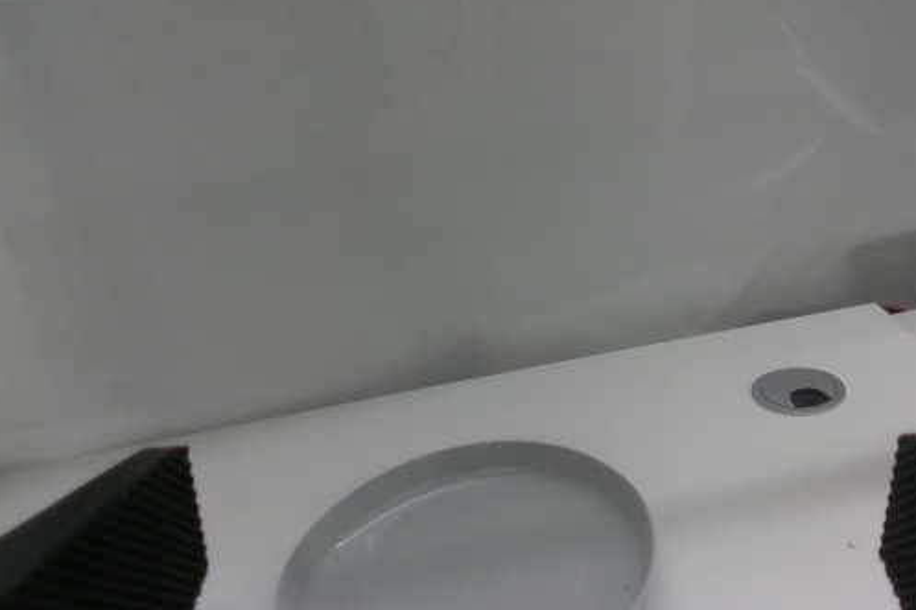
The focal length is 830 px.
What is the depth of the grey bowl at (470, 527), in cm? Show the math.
True size ~ 18.2 cm
Edge pixels: (314, 525), (651, 525)
Size in the image = 651 - 314 = 337 px
Distance from the camera = focal length * true size / size in the image = 830 * 18.2 / 337 = 44.8 cm
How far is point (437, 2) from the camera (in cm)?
54.1
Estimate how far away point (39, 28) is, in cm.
51.3
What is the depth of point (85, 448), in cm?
61.5
